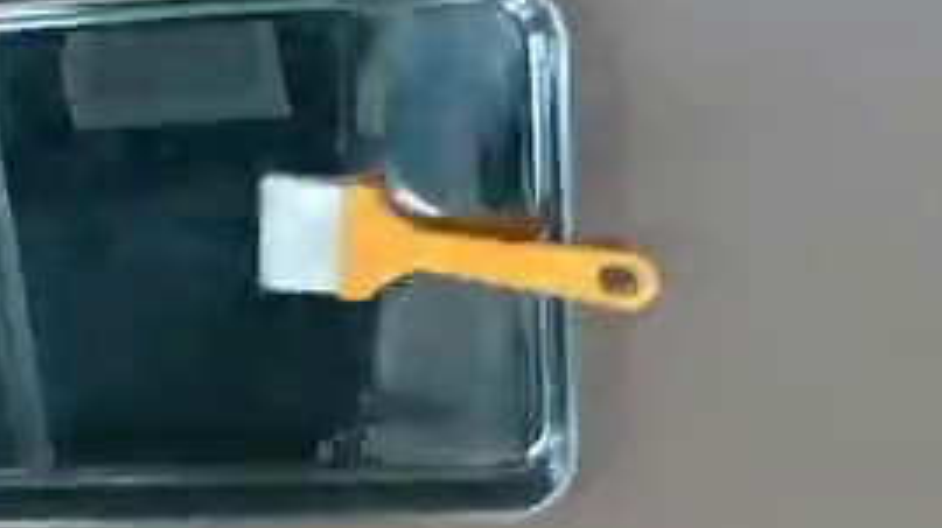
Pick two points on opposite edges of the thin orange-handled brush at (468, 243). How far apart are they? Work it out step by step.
Real span ~ 14.0 cm
Endpoints: (262, 234), (639, 252)
Apparent span = sqrt((639 - 262)**2 + (252 - 234)**2) = 377 px
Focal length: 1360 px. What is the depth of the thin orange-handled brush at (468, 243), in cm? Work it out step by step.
Depth = focal length * real span / apparent span = 1360 * 14.0 / 377 = 50.5 cm
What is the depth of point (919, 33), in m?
0.47
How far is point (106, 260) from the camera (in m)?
0.52
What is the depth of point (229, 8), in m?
0.49
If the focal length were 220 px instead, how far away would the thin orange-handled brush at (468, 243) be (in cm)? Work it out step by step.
Depth = focal length * real span / apparent span = 220 * 14.0 / 377 = 8.2 cm
